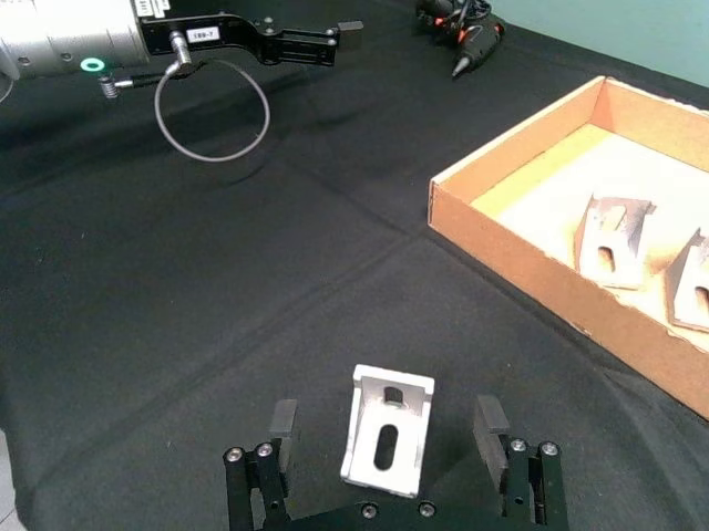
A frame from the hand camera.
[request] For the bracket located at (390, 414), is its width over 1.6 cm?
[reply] Yes.
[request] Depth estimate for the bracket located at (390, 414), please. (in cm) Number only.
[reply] 21.2
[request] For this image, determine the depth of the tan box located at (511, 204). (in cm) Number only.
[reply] 31.5
